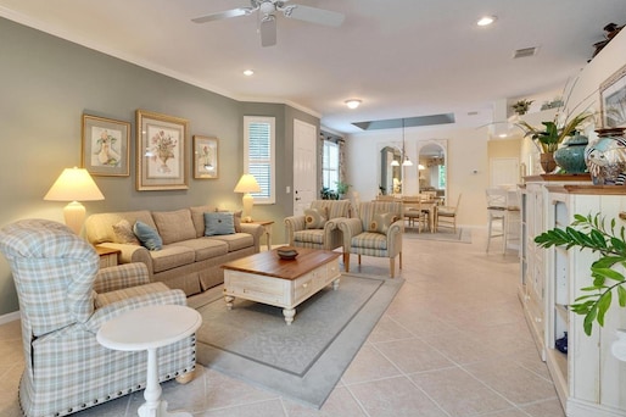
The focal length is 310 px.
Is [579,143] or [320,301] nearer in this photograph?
[579,143]

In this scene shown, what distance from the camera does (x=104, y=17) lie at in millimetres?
2742

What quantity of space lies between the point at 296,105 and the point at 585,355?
549 cm

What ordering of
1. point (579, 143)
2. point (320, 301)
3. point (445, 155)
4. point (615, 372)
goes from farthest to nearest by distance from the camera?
1. point (445, 155)
2. point (320, 301)
3. point (579, 143)
4. point (615, 372)

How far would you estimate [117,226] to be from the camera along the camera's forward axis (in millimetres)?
3191

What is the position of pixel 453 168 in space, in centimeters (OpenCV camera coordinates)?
(383, -113, 903)

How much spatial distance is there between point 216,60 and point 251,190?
2096mm

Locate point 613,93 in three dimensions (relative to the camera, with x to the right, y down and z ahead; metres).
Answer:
(2.43, -0.96, 2.77)

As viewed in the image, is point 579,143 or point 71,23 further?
point 71,23

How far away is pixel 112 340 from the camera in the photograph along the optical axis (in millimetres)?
1250

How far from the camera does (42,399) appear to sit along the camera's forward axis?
150 cm

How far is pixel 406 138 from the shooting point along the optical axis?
946 centimetres

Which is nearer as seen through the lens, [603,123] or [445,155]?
[603,123]

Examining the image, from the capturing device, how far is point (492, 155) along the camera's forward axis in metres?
9.71

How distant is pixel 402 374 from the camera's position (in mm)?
2225

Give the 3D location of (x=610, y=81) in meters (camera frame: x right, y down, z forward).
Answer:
(2.48, -1.08, 2.83)

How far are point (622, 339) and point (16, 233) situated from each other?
2817 mm

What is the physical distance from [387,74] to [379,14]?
70.7 inches

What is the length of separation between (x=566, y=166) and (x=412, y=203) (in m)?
5.67

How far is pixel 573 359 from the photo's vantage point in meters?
1.90

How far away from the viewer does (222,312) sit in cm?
304

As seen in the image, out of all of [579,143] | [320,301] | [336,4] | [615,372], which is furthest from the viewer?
[320,301]

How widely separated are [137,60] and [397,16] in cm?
316
